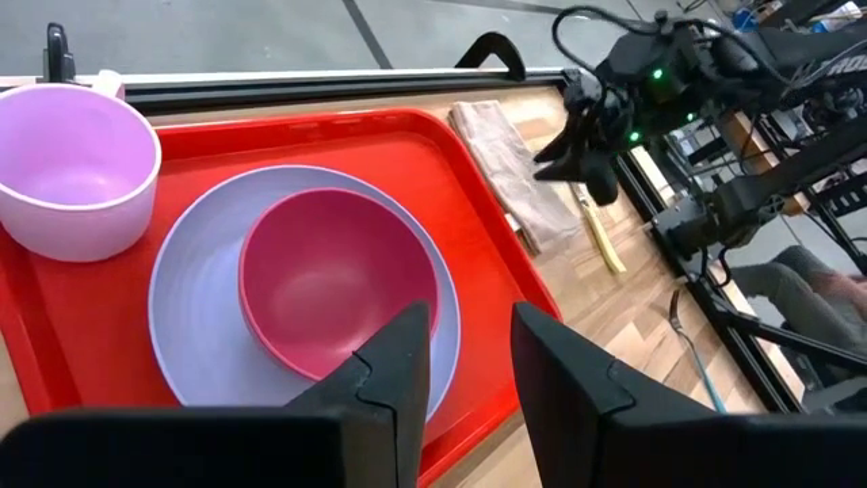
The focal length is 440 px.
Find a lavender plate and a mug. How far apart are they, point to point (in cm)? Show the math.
Lavender plate: at (221, 372), depth ≈ 31.5 cm
Mug: at (79, 143), depth ≈ 29.1 cm
Difference across the image ≈ 18.1 cm
Depth difference = 31.5 - 29.1 = 2.4 cm
Total distance = √(difference across the image² + depth difference²) = √(18.1² + 2.4²) = 18.3 cm
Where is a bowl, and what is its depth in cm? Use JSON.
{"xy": [335, 269], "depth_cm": 36.9}
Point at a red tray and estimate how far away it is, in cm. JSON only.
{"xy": [73, 305], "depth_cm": 29.0}
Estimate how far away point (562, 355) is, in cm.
7.5
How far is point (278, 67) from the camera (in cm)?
162.5
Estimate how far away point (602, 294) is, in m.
0.622
